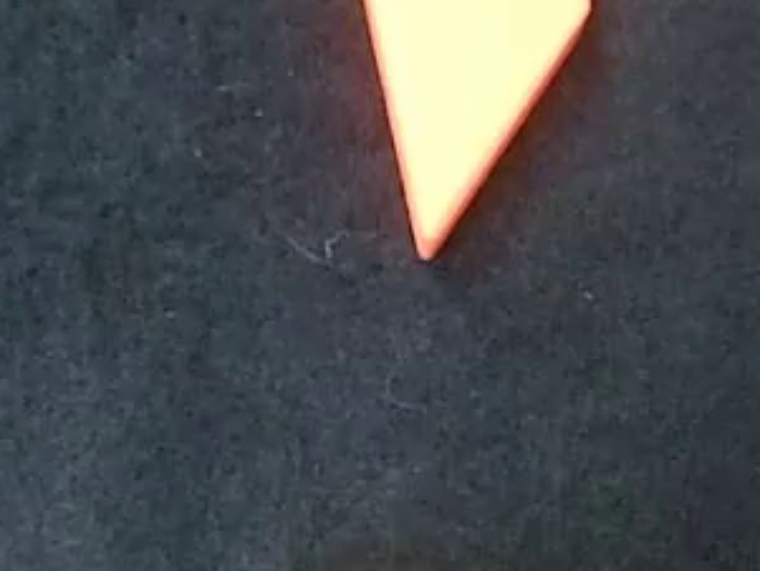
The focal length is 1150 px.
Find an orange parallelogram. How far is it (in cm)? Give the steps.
Position in the image: (468, 18)
Edges: (377, 57), (590, 14)
Size in the image = sqrt((590 - 377)^2 + (57 - 14)^2) = 217 px
Actual size: about 2.4 cm
Distance from the camera = focal length * actual size / size in the image = 1150 * 2.4 / 217 = 12.7 cm
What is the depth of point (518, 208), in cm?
13.6
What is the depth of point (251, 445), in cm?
13.5
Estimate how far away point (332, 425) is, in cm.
13.4
